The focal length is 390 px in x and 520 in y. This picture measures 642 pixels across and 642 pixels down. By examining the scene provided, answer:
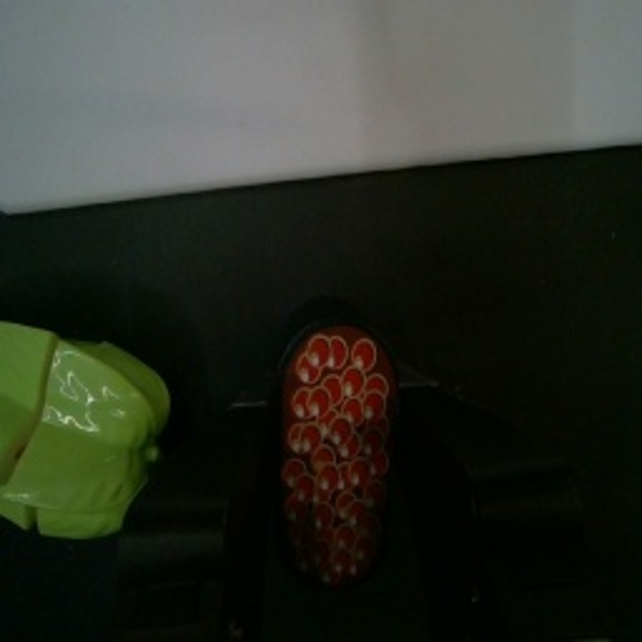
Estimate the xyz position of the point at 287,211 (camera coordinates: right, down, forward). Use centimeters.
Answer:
(-1.2, -3.0, 13.9)

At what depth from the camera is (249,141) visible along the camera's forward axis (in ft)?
0.432

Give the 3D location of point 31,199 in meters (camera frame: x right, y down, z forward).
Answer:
(-0.099, -0.032, 0.132)

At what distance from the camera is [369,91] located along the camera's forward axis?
0.130 meters

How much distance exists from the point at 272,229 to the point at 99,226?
60mm

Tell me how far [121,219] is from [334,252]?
0.075m

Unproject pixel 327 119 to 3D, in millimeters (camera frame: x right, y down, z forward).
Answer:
(2, -51, 131)

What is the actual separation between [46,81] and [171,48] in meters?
0.041

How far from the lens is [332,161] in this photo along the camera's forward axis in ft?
0.441

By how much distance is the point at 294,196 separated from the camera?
13.9 centimetres

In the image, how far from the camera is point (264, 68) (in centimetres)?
12.7

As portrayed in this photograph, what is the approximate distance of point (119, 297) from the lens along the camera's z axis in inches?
5.49

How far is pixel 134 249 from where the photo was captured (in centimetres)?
13.8

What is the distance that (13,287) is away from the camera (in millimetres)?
137

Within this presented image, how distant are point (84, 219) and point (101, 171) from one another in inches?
0.58

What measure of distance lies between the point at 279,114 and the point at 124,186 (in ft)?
0.184

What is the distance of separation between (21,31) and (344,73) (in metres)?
0.101

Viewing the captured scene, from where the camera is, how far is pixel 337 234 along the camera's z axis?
0.141 meters
